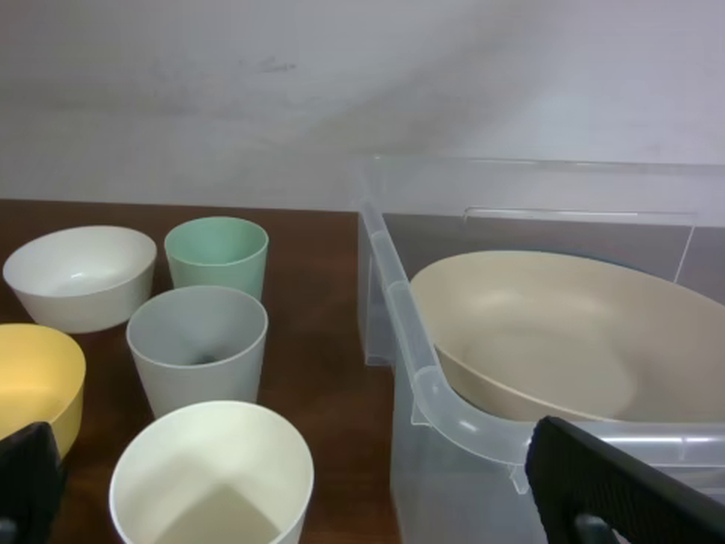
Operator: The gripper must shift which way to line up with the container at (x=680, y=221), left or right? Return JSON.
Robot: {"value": "right"}
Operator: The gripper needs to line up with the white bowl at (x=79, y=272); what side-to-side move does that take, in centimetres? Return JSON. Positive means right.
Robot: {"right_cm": -20.5}
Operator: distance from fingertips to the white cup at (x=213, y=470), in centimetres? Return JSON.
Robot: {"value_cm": 15.5}
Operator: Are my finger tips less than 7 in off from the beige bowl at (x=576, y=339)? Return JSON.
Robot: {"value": false}
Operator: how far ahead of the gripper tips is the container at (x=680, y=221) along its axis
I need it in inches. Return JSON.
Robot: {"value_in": 12.0}
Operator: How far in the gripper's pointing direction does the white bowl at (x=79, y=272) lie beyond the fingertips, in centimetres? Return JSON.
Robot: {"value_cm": 33.4}
